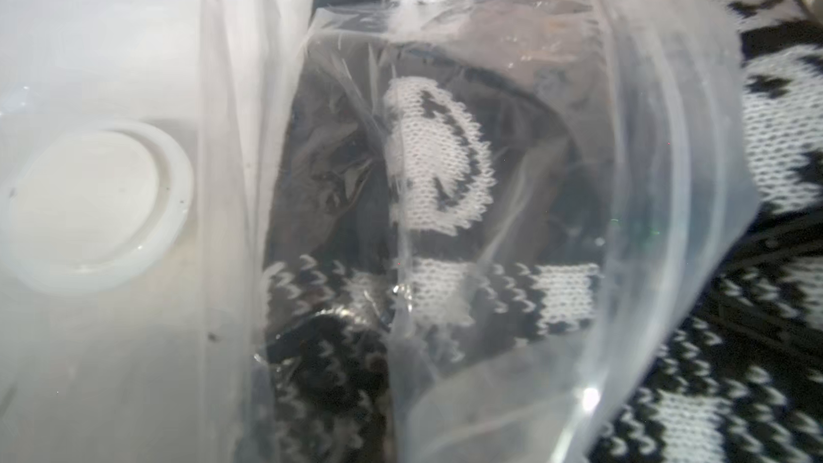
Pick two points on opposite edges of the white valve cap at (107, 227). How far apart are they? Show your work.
Actual span ≈ 5.5 cm
Opposite edges: (48, 146), (140, 272)
Apparent span = sqrt((140 - 48)^2 + (272 - 146)^2) = 156 px
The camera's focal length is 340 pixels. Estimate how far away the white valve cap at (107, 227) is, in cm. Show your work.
Distance = focal length * actual span / apparent span = 340 * 5.5 / 156 = 12.0 cm
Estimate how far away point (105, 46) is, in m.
0.14
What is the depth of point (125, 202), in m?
0.12
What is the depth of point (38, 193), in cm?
11.3
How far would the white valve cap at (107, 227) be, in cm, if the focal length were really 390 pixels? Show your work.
Distance = focal length * actual span / apparent span = 390 * 5.5 / 156 = 13.8 cm
